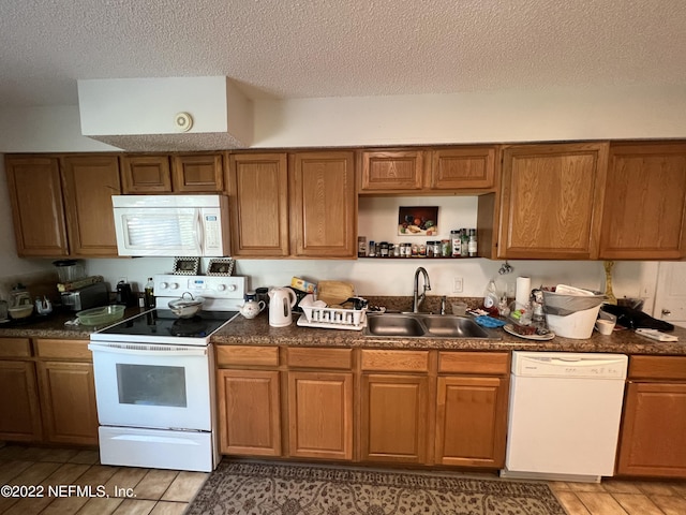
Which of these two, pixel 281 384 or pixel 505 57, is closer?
pixel 505 57

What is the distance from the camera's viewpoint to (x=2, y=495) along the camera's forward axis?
170 centimetres

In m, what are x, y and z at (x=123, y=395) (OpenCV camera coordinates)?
(-1.41, 0.88, 1.84)

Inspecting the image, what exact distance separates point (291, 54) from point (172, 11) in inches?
20.5

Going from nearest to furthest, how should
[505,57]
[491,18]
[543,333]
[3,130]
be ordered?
[491,18]
[505,57]
[543,333]
[3,130]

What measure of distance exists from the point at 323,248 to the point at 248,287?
2.61 ft

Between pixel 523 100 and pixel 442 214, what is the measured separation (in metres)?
0.88

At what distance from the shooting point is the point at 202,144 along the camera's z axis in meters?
1.92

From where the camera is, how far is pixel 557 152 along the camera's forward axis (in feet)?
5.94

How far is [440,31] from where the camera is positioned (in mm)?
1283

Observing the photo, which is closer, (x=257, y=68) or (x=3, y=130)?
(x=257, y=68)

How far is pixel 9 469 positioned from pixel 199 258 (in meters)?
1.79

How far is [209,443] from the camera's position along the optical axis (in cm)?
181

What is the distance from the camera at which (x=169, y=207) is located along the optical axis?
2.00 meters

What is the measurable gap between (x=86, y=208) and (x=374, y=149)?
220cm

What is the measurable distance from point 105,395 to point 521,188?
118 inches

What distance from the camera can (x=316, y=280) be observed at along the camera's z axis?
2393 mm

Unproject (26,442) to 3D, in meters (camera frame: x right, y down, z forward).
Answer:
(-2.28, 1.33, 2.06)

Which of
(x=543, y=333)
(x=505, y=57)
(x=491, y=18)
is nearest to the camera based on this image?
(x=491, y=18)

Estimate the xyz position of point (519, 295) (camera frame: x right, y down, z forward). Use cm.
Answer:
(129, 28, 209)

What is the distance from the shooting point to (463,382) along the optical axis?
5.71ft

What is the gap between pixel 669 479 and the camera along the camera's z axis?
1.79m
